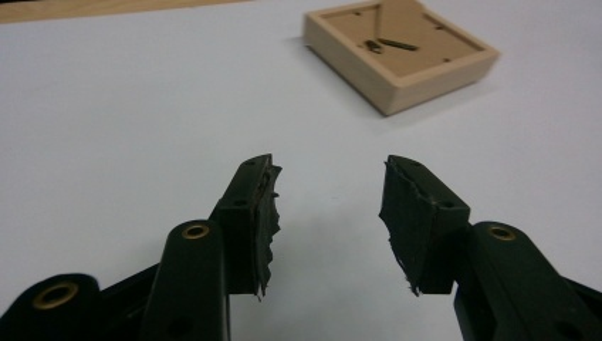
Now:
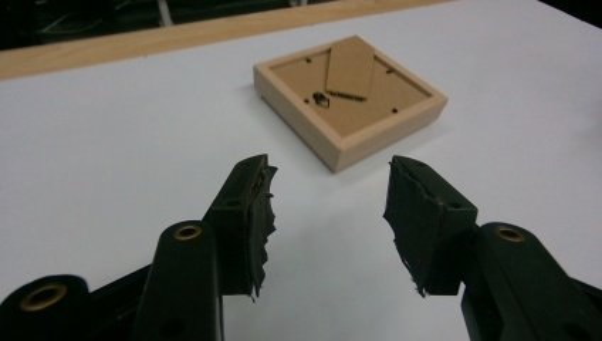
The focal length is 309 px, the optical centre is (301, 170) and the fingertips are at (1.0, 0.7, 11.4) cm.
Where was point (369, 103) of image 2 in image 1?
[421, 52]
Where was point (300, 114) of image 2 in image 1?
[354, 56]
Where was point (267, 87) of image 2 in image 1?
[318, 34]
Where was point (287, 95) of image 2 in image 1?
[341, 40]
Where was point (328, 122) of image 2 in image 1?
[383, 65]
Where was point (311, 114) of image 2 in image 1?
[366, 56]
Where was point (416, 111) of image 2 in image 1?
[468, 62]
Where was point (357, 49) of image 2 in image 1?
[406, 5]
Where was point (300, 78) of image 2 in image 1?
[351, 28]
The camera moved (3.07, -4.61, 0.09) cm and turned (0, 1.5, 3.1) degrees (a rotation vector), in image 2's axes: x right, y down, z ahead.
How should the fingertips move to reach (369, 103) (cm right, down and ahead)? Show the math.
Match in image 1: (421, 52)
Lens distortion: small
With the camera's turn undone = (421, 52) rotated by (0, -1.5, -3.1) degrees = (405, 47)
Disparity in y = 47 - 103 = -56 px
Pixels from centre = 47 - 170 = -123 px
Depth = (focal length * move down - pixels from centre * move ahead) / disparity = (309 * (-4.61) - (-123) * 0.09) / (-56) = (-1424.49 - (-11.07)) / (-56) = -1413.42 / (-56) = 25.2 cm
Right of the camera = (x - centre x) * depth / focal length = (369 - 301) * 25.2 / 309 = 5.5 cm
Down from the camera = (y - centre y) * depth / focal length = (103 - 170) * 25.2 / 309 = -5.5 cm
From the fingertips = (right, down, depth) - fingertips = (5.5, -5.5, 25.2) - (1.0, 0.7, 11.4) = (4.5, -6.2, 13.8) cm
Is that point where the fingertips would close? no
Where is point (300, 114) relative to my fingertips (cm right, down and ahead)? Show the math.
Match in image 1: (354, 56)
Lens distortion: small
With the camera's turn undone = (354, 56) rotated by (0, -1.5, -3.1) degrees = (340, 54)
Disparity in y = 54 - 114 = -60 px
Pixels from centre = 54 - 170 = -116 px
Depth = (focal length * move down - pixels from centre * move ahead) / disparity = (309 * (-4.61) - (-116) * 0.09) / (-60) = (-1424.49 - (-10.44)) / (-60) = -1414.05 / (-60) = 23.6 cm
Right of the camera = (x - centre x) * depth / focal length = (300 - 301) * 23.6 / 309 = -0.1 cm
Down from the camera = (y - centre y) * depth / focal length = (114 - 170) * 23.6 / 309 = -4.3 cm
From the fingertips = (right, down, depth) - fingertips = (-0.1, -4.3, 23.6) - (1.0, 0.7, 11.4) = (-1.1, -5.0, 12.2) cm
Is that point where the fingertips would close? no
